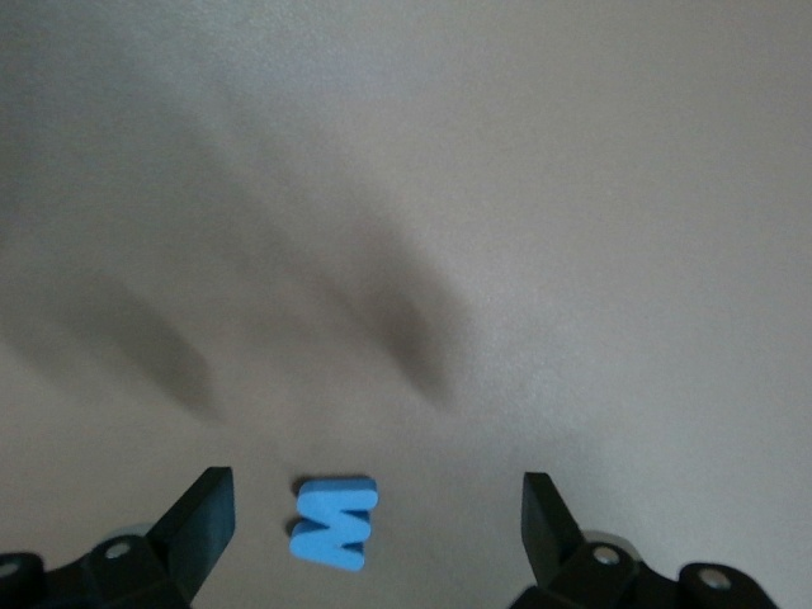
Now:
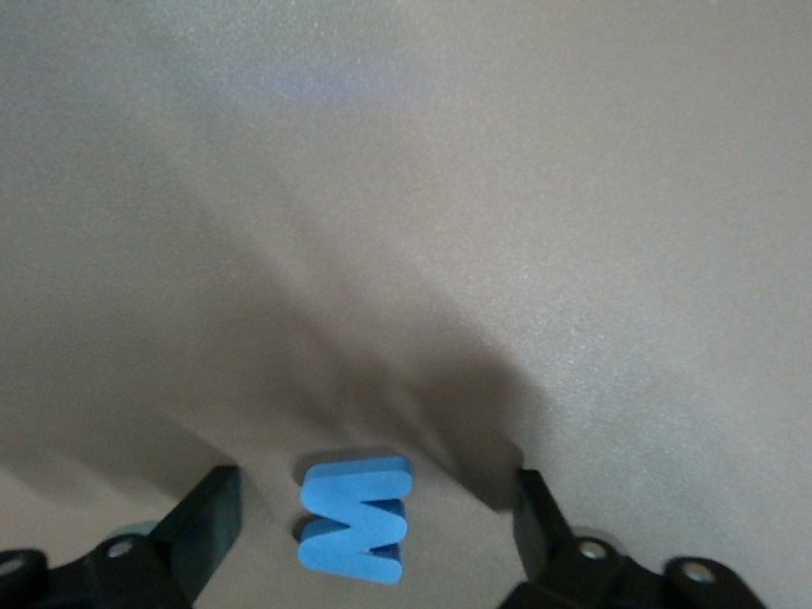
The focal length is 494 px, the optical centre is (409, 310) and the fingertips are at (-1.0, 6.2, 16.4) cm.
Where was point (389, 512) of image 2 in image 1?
[359, 519]
